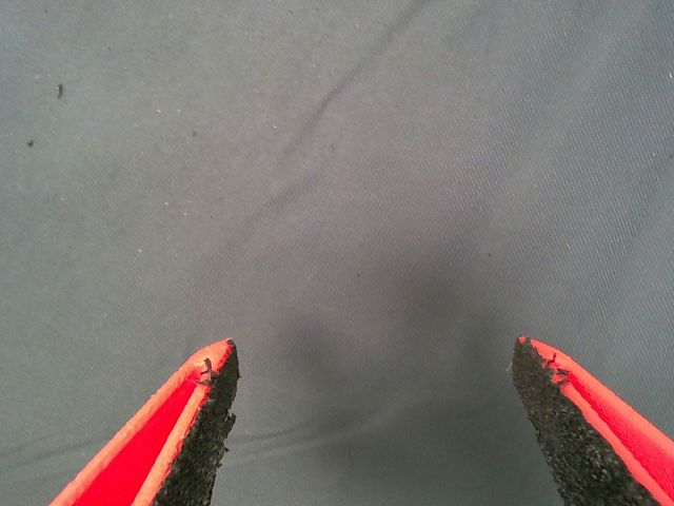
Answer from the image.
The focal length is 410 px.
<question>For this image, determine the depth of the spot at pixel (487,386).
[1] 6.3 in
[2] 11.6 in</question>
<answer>1</answer>
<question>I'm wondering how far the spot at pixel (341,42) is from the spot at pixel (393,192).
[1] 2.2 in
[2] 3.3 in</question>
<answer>1</answer>
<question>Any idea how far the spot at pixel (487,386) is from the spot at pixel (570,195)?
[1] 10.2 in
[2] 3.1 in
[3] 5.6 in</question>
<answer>2</answer>
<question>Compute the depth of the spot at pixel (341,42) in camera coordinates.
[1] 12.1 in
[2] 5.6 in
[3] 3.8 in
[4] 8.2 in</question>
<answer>2</answer>
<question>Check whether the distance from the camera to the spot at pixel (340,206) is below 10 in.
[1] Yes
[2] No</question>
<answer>1</answer>
